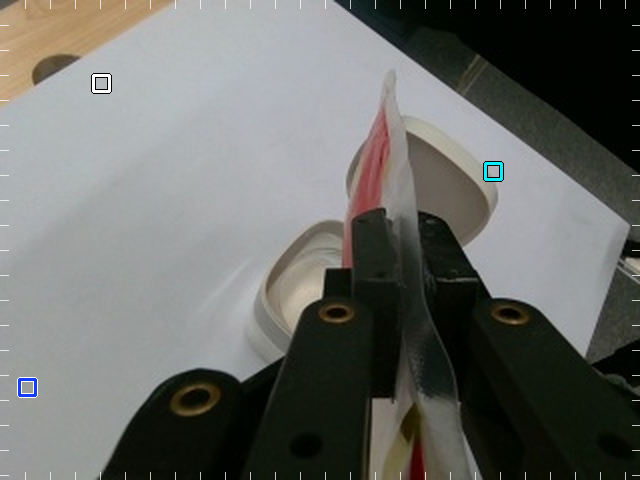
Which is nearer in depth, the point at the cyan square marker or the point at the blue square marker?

When the point at the cyan square marker and the point at the blue square marker are compared by distance to the camera, the closer is the point at the blue square marker.

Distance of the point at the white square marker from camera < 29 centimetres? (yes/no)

No

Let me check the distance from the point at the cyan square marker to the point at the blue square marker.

The distance of the point at the cyan square marker from the point at the blue square marker is about 41.2 centimetres.

